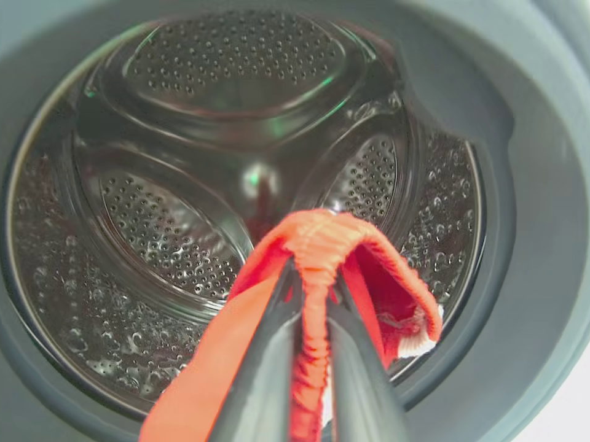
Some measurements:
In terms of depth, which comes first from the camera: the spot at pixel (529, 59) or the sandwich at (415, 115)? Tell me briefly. There isn't a sandwich in this view.
